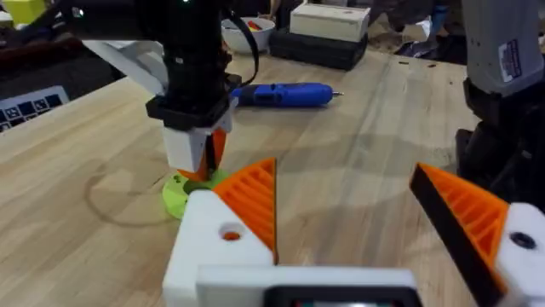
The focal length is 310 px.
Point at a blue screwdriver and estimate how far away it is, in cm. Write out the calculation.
Location: (281, 94)
Edge pixels: (286, 82), (286, 106)
Span in the image = 106 - 82 = 24 px
Physical span ≈ 4.6 cm
Distance from the camera = focal length · physical span / span in the image = 310 · 4.6 / 24 = 59.4 cm
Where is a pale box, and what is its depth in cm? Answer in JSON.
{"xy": [327, 20], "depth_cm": 78.1}
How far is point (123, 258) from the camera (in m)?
0.330
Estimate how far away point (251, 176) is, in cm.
17.1
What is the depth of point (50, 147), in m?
0.487
